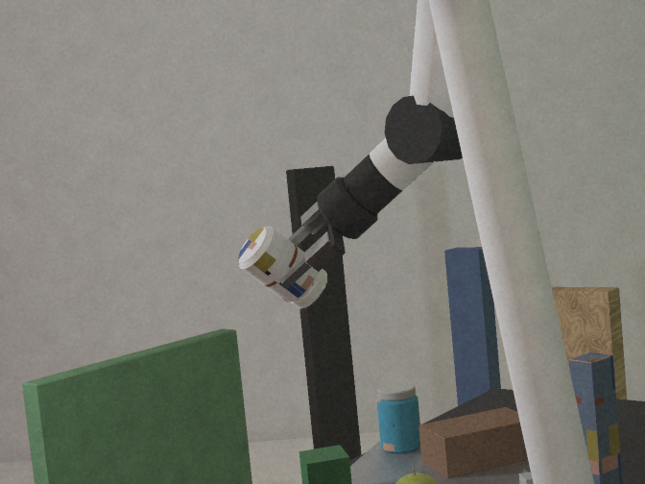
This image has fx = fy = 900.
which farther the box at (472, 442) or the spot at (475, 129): box at (472, 442)
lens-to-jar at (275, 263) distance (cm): 103.6
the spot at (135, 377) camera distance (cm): 238.2
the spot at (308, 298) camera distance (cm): 106.4
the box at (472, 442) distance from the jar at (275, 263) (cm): 52.1
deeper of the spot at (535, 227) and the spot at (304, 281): spot at (304, 281)
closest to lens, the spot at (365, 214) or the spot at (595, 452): spot at (365, 214)
